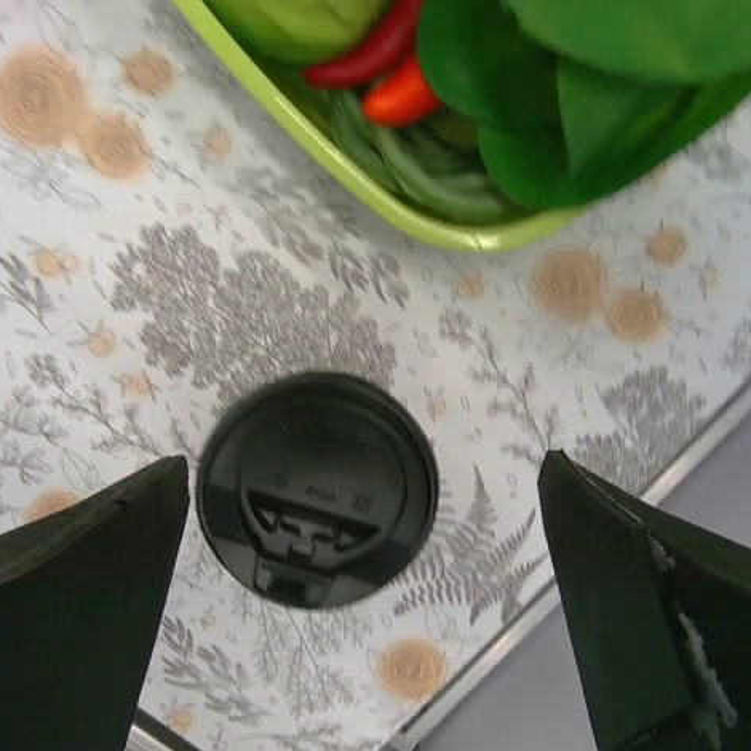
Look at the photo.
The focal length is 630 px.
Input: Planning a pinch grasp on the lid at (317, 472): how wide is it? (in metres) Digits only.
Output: 0.085
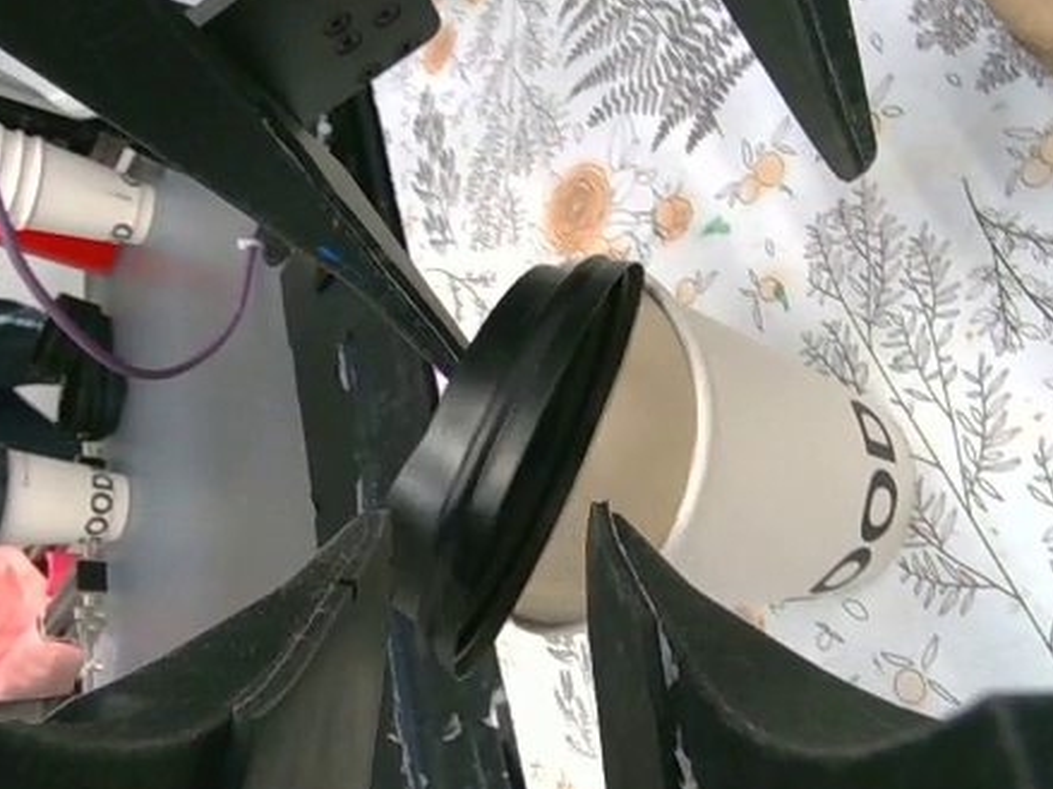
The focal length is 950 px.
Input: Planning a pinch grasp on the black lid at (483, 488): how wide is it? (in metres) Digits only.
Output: 0.028
